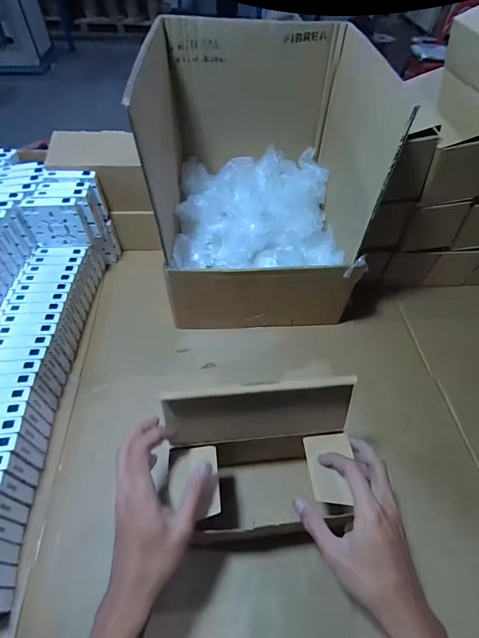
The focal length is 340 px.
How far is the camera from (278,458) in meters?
0.47

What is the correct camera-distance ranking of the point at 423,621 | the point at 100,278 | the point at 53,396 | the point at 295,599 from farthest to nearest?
1. the point at 100,278
2. the point at 53,396
3. the point at 295,599
4. the point at 423,621

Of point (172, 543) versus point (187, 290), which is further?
point (187, 290)

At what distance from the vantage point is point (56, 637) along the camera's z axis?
376mm

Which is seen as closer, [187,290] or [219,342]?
[187,290]

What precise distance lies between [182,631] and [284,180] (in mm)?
697

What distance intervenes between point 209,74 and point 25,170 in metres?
0.36

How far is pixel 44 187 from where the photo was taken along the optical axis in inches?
22.62

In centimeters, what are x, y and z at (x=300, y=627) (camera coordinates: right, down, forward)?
(6.7, 33.9, 37.3)

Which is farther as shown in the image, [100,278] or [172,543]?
[100,278]

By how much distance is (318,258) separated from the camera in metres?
0.58

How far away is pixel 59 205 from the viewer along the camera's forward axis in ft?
1.83

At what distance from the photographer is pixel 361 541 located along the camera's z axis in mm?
319

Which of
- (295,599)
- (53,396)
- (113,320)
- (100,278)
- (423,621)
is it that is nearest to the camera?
(423,621)

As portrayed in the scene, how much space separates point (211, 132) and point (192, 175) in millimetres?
84

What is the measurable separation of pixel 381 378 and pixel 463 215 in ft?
0.99

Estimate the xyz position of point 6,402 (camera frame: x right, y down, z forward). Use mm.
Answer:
(-298, 106, 433)

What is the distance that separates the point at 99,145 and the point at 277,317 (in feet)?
1.56

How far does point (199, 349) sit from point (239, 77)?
46.2cm

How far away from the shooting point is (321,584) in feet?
1.29

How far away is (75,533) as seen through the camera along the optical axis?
433 mm

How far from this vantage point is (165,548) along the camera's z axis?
0.995 feet

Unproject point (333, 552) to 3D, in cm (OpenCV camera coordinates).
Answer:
(9.0, 22.3, 32.3)
